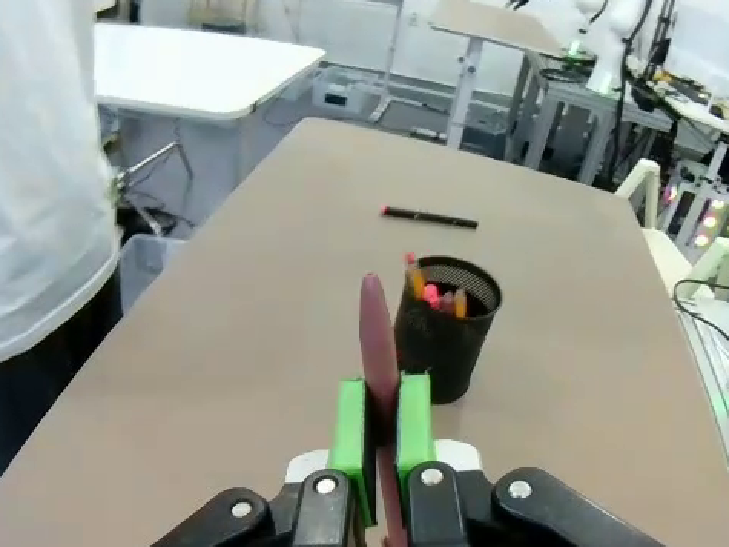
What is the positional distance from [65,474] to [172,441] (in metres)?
0.088

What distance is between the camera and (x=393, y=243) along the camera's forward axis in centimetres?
66.8

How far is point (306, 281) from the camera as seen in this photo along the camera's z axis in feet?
1.908

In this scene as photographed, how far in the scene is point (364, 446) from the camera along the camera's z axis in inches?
4.99

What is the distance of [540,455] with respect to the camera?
437 mm

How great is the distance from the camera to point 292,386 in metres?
0.463

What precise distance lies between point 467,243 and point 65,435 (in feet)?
1.676

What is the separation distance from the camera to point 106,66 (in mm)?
1088

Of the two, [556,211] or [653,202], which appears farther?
[653,202]

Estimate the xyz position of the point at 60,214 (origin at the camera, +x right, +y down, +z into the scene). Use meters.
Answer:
(-0.335, -0.064, 0.548)

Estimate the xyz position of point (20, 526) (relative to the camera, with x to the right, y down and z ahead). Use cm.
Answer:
(-23.9, 17.4, 30.5)

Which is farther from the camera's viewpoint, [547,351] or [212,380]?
[547,351]

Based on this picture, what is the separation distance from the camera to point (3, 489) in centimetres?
32.3

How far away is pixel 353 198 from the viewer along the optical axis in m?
0.742

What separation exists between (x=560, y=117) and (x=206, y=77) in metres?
2.364

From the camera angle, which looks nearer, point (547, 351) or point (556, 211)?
point (547, 351)

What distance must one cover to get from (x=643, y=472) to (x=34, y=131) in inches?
26.16

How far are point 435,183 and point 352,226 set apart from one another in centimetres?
19.8

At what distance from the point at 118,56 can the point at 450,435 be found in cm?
116.7

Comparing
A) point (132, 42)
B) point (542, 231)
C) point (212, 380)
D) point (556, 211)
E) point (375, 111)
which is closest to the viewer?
point (212, 380)

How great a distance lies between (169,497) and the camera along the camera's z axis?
0.356 metres

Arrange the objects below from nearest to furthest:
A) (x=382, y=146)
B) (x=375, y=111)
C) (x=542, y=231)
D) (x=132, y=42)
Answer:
(x=542, y=231)
(x=382, y=146)
(x=132, y=42)
(x=375, y=111)

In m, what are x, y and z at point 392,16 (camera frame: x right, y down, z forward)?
(0.200, -1.955, 3.921)
